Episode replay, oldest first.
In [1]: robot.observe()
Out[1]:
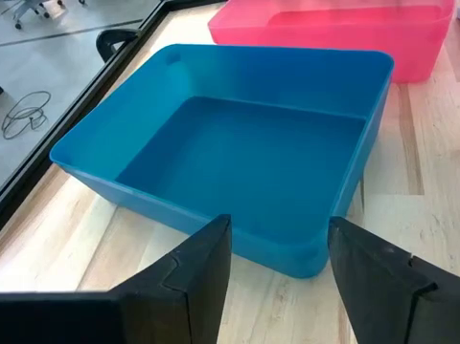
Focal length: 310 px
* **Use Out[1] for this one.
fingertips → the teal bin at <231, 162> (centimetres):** 19.9
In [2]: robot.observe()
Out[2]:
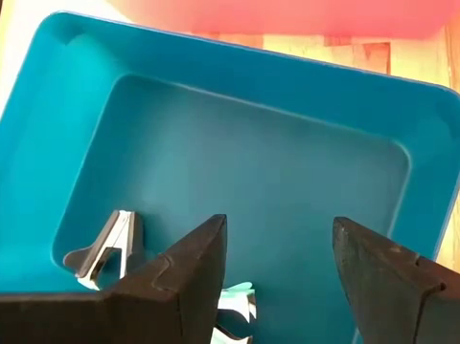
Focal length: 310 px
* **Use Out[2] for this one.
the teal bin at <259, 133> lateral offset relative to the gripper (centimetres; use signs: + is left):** 0.5
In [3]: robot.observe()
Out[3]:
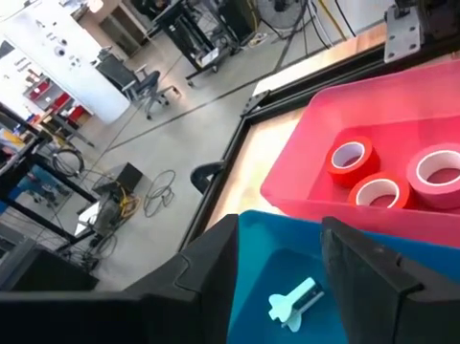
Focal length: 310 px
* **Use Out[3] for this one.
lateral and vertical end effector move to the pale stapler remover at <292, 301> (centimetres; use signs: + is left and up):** -2.8, -15.5
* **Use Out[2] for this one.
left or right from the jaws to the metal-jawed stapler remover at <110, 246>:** left
